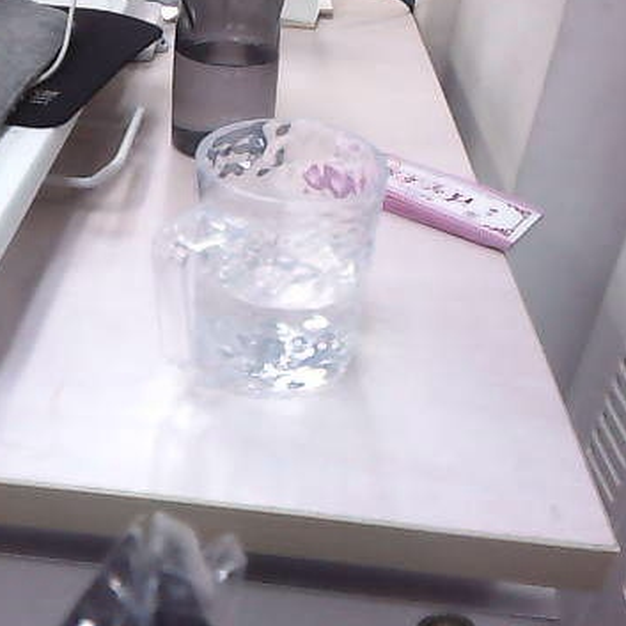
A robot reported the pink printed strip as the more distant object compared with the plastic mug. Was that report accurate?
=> Yes
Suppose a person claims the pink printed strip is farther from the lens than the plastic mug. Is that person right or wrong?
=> Right
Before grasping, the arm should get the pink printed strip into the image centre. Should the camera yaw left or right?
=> Right
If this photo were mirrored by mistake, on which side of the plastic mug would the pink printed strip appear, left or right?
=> Left
